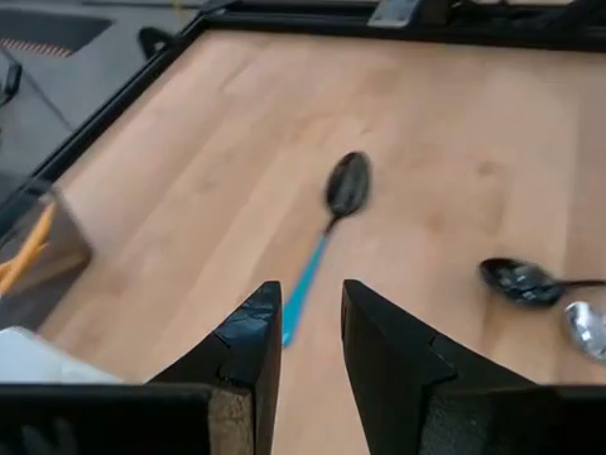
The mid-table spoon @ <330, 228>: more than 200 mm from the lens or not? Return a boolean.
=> true
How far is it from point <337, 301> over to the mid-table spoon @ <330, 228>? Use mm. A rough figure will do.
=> Taking depth into account, point <337, 301> and the mid-table spoon @ <330, 228> are 78 mm apart.
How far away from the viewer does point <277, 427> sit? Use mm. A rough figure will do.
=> From where the picture was taken, point <277, 427> is about 284 mm away.
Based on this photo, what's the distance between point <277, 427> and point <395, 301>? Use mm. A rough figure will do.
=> distance from point <277, 427> to point <395, 301> is roughly 133 mm
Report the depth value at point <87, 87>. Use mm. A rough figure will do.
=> The distance between the lens and point <87, 87> is 2329 mm.
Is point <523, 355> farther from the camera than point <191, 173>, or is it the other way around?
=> Of the two, point <523, 355> and point <191, 173>, the farther is point <191, 173>.
